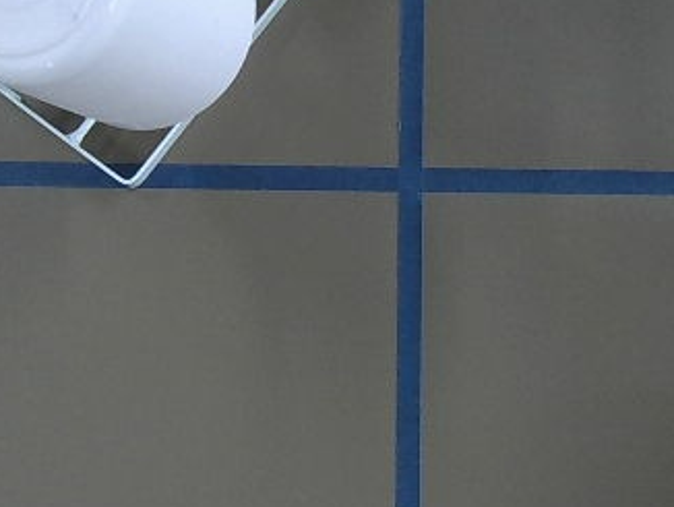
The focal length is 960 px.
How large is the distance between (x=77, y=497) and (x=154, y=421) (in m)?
0.043

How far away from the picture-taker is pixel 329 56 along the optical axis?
1.283 feet

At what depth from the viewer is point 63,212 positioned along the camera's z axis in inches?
15.07

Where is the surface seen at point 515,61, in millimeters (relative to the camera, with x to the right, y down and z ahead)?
(73, -78, 395)

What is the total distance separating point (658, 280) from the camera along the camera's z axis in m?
0.396

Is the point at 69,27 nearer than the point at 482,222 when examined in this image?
Yes

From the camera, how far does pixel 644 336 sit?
0.395m

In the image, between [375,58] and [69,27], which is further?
[375,58]

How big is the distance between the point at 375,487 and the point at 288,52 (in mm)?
179

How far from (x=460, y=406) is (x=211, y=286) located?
11.2cm

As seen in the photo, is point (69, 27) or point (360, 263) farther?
point (360, 263)

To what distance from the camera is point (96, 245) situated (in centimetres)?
38.3

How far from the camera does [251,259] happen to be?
1.269ft

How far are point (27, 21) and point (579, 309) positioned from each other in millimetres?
252

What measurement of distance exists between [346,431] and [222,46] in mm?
174

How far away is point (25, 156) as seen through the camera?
38.2 cm

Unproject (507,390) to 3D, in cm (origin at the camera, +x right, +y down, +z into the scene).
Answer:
(6.9, 5.6, 39.1)

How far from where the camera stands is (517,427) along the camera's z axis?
39.1 centimetres

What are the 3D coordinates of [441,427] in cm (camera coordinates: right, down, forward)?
(4.2, 7.0, 38.9)

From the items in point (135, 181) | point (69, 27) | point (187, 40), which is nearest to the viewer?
point (69, 27)

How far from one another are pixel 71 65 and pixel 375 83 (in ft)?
0.596

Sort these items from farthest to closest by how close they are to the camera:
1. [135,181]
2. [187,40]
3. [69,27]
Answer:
[135,181] → [187,40] → [69,27]

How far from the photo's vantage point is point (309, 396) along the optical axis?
38.6 cm
